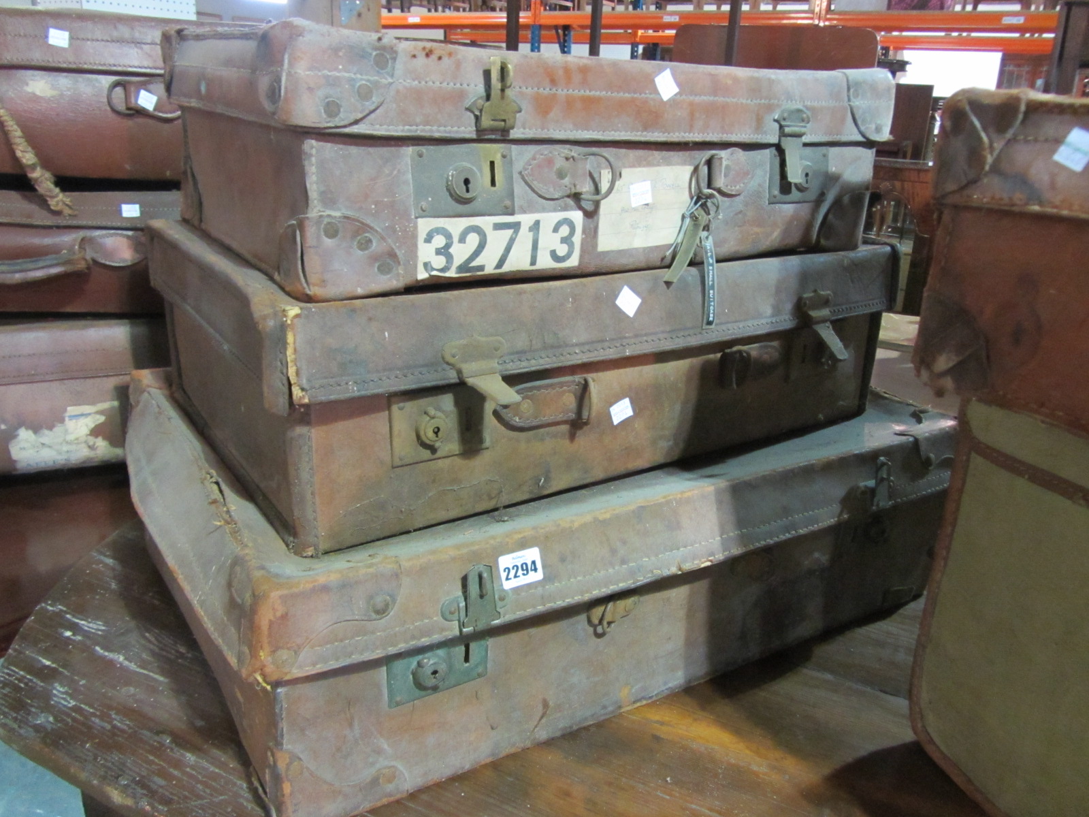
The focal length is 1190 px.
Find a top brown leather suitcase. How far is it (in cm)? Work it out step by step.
Pixel: (506, 156)
Endpoints: (190, 150), (871, 167)
Apparent span = √((871 - 190)² + (167 - 150)²) = 681 px
Physical span ≈ 59.7 cm
Depth = focal length × physical span / apparent span = 1190 × 59.7 / 681 = 104.3 cm
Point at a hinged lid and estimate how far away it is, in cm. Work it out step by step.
Pixel: (502, 90)
Endpoints: (170, 69), (889, 112)
Apparent span = √((889 - 170)² + (112 - 69)²) = 720 px
Physical span ≈ 61.5 cm
Depth = focal length × physical span / apparent span = 1190 × 61.5 / 720 = 101.6 cm
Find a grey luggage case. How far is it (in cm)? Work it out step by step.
Pixel: (504, 381)
Endpoints: (188, 403), (874, 348)
Apparent span = √((874 - 188)² + (403 - 348)²) = 688 px
Physical span ≈ 62.4 cm
Depth = focal length × physical span / apparent span = 1190 × 62.4 / 688 = 107.9 cm
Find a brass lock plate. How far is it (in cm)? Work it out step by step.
Pixel: (462, 180)
Endpoints: (412, 180), (513, 180)
Apparent span = 513 - 412 = 101 px
Physical span ≈ 8.5 cm
Depth = focal length × physical span / apparent span = 1190 × 8.5 / 101 = 100.1 cm
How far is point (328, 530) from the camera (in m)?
1.00
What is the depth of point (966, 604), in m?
1.00
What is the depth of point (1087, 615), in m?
0.90
